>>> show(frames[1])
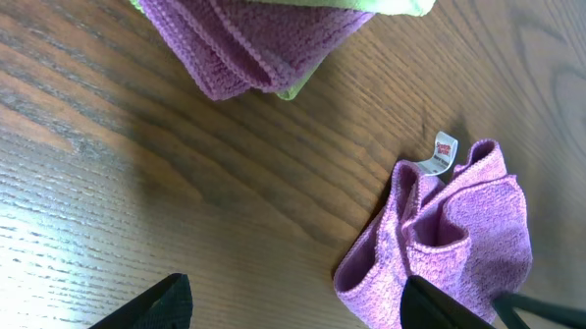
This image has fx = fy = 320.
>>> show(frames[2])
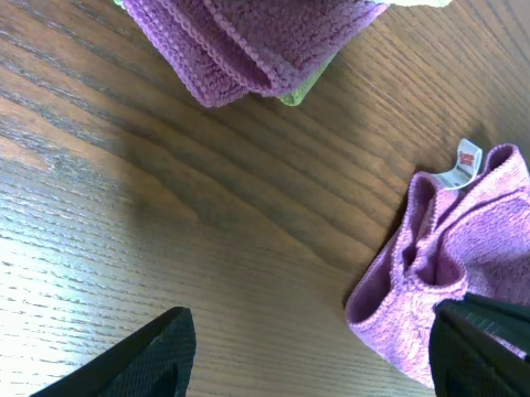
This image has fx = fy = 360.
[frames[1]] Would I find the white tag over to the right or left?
Right.
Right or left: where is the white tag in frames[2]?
Right.
